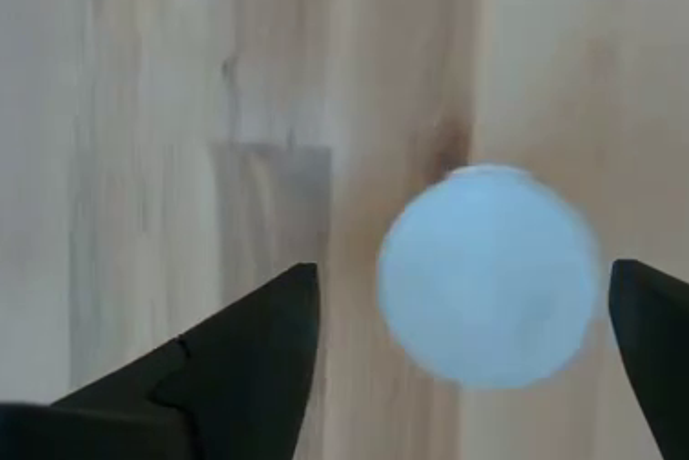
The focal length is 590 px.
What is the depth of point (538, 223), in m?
0.118
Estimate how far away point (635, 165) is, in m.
0.183
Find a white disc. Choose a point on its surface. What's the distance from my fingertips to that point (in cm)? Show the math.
Where the fingertips would meet: pixel (465, 289), depth ≈ 11.0 cm
White disc: pixel (491, 287), depth ≈ 12.0 cm
Ahead = object depth − fingertip depth = 12.0 − 11.0 = 1.0 cm
Right of the fingertips ≈ 0.6 cm
Down from the fingertips ≈ 0.1 cm
Distance = √(ahead² + right² + down²) = √(1.0² + 0.6² + 0.1²) = 1.2 cm
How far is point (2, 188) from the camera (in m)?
0.196
